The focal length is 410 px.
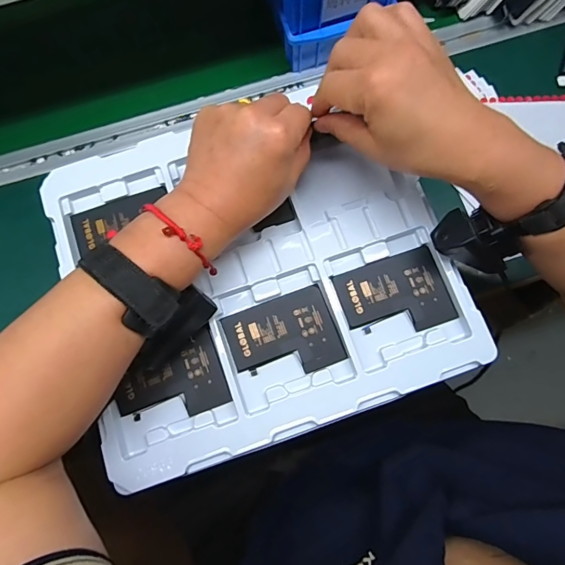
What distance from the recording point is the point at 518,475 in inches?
9.67

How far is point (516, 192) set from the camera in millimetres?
281

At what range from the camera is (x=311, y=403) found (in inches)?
12.82

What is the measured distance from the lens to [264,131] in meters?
0.265

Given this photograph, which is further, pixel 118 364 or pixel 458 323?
pixel 458 323

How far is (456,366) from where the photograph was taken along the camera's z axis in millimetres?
333

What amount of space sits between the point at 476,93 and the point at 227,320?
44.0cm

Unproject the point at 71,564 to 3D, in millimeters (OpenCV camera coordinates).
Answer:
(-98, 131, 191)

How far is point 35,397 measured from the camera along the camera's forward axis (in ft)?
0.720

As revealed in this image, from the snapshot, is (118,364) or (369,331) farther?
(369,331)

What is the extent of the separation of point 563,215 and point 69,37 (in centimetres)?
63.8

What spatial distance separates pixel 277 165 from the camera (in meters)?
0.276

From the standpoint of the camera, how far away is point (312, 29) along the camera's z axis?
18.46 inches

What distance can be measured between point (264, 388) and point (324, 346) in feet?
0.199

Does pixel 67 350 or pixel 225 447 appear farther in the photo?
pixel 225 447

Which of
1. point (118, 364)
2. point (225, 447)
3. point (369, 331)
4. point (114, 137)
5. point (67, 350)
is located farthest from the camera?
point (114, 137)

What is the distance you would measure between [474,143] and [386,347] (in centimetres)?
16.9

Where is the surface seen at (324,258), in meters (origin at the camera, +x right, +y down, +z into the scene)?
(0.036, -0.021, 0.352)

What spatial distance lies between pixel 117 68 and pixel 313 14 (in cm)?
32.1

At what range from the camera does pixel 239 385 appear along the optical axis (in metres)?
0.336

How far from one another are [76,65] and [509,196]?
60.9 centimetres

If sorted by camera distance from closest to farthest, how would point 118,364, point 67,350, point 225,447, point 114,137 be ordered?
1. point 67,350
2. point 118,364
3. point 225,447
4. point 114,137

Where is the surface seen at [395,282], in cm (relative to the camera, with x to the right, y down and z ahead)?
(9.7, 0.0, 35.5)
